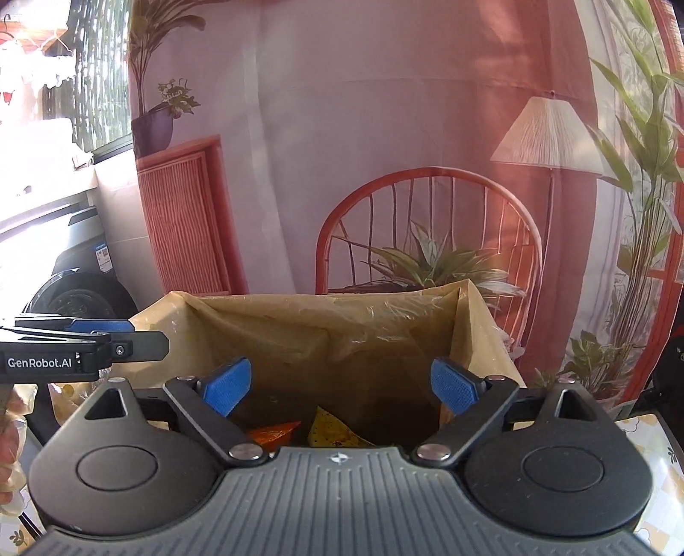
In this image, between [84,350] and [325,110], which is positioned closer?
[84,350]

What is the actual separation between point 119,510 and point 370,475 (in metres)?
0.05

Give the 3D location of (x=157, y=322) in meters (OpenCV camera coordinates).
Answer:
(-0.179, 0.039, 0.274)

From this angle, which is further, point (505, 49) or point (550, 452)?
point (505, 49)

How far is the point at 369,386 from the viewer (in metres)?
0.29

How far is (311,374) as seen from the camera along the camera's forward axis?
0.30m

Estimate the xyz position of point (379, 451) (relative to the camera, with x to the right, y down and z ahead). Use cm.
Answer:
(0.8, 3.4, 5.7)

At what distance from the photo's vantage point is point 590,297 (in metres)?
0.50

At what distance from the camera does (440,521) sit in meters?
0.04

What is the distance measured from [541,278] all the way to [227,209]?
0.56 m

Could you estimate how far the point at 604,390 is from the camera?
57.7cm

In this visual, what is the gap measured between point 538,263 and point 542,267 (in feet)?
0.05

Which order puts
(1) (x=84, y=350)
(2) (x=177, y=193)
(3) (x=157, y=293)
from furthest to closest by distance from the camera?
(3) (x=157, y=293)
(2) (x=177, y=193)
(1) (x=84, y=350)

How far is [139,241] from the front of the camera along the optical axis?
92.4 cm

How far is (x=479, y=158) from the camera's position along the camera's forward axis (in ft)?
1.41

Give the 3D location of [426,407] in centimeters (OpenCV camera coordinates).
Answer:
(8.2, 12.0, 28.1)

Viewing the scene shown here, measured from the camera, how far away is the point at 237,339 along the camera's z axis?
311 millimetres

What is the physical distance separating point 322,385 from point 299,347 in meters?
0.05

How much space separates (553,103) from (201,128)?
580 mm

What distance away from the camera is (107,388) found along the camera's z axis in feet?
0.23

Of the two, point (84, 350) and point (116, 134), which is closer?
point (84, 350)

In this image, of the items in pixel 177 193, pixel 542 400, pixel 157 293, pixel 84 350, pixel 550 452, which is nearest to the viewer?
pixel 550 452

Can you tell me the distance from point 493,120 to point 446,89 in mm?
87
